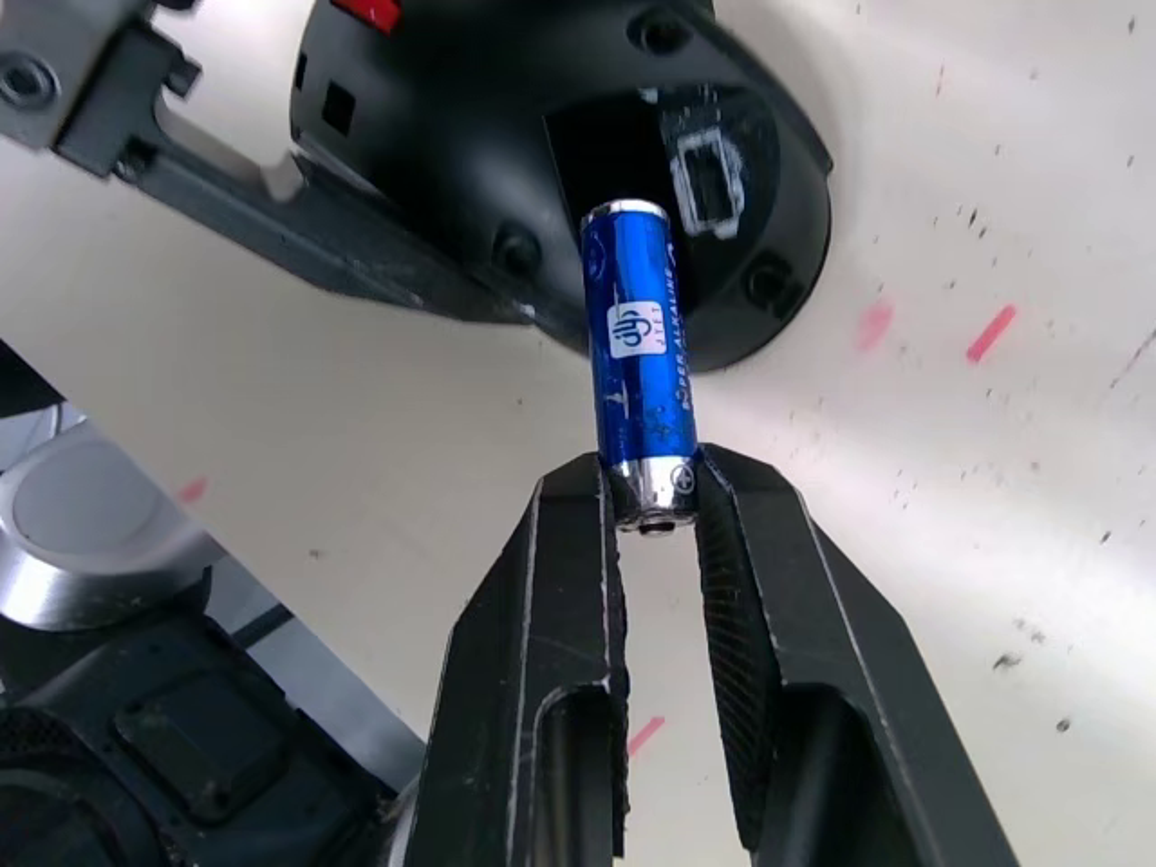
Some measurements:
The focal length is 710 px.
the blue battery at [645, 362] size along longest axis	4.7 cm
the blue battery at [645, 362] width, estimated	1.3 cm
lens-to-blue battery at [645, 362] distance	9.8 cm
